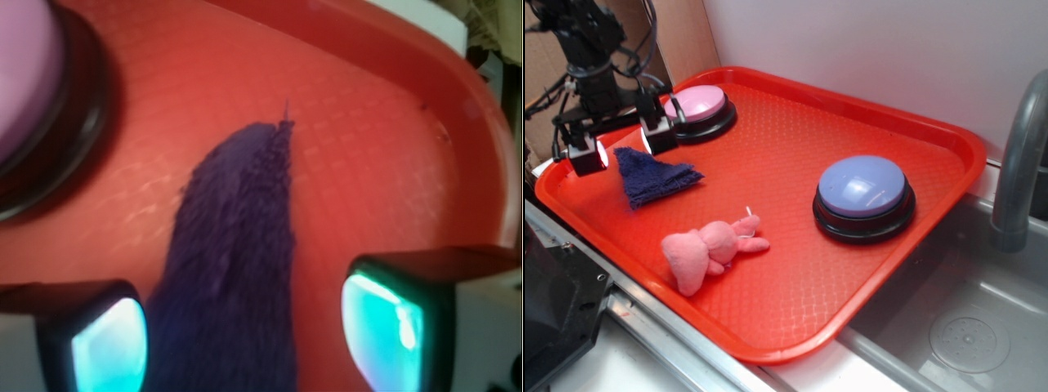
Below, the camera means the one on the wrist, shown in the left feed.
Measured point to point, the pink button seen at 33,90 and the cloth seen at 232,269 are 0.075m apart.
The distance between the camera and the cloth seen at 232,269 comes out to 0.082m.
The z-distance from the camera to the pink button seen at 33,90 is 0.067m.
